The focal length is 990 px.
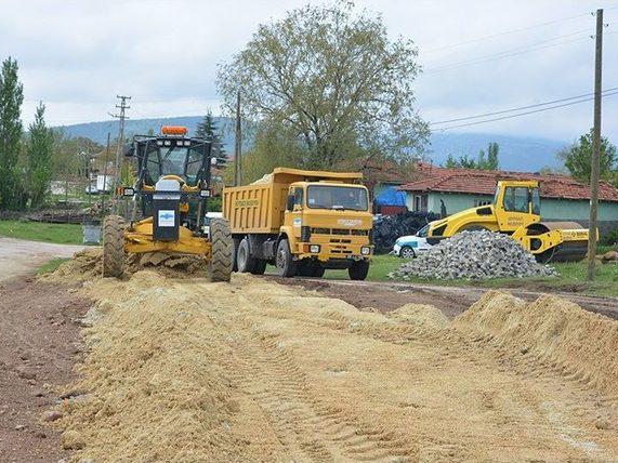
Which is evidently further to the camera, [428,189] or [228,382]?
[428,189]

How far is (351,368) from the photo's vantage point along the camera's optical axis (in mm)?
10043

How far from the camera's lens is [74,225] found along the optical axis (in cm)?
6993

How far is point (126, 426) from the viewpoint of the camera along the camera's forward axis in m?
7.44

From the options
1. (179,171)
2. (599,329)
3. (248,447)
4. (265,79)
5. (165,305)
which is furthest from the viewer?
(265,79)

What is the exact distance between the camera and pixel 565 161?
71933mm

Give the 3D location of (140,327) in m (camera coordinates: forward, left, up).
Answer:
(12.83, 2.19, -1.24)

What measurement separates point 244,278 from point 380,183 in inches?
1664

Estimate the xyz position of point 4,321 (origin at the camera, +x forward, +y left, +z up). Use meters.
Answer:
(15.28, 4.70, -1.40)

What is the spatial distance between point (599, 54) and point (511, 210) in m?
7.61

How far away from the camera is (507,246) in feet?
92.9

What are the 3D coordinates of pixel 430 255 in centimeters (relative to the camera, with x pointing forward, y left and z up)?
(2889, -356, -71)

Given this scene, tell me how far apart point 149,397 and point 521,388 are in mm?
3623

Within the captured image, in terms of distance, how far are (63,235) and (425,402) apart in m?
50.8

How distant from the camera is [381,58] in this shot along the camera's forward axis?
5590 cm

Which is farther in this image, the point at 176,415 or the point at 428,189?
the point at 428,189

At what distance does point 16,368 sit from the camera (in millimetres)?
10596

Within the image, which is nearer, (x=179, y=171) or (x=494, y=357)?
(x=494, y=357)

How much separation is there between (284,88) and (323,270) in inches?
1144

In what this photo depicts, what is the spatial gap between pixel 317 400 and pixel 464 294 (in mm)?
13970

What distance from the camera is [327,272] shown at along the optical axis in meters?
32.7

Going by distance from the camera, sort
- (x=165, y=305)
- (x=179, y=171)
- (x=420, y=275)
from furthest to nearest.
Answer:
(x=420, y=275), (x=179, y=171), (x=165, y=305)

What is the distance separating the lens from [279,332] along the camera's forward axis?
12.3 metres
